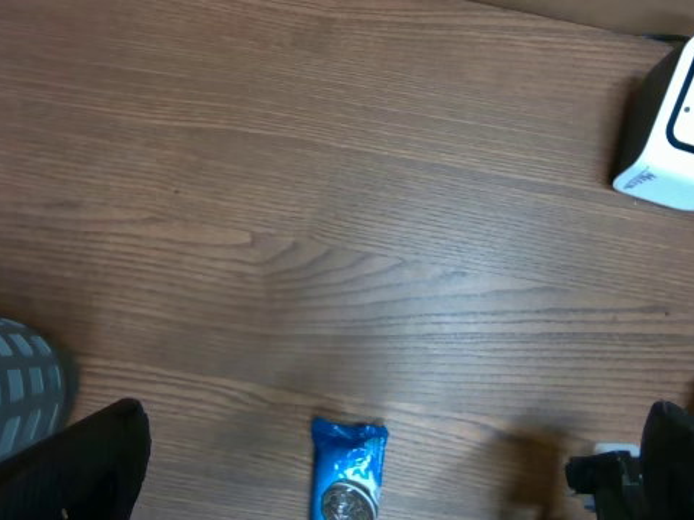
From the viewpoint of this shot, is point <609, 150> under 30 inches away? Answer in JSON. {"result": true}
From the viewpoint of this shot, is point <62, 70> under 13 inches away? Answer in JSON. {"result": false}
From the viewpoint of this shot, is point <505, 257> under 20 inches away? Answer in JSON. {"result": true}
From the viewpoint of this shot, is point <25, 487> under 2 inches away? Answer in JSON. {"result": false}
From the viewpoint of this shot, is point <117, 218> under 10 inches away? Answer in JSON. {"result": false}
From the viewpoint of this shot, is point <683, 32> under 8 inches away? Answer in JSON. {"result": false}
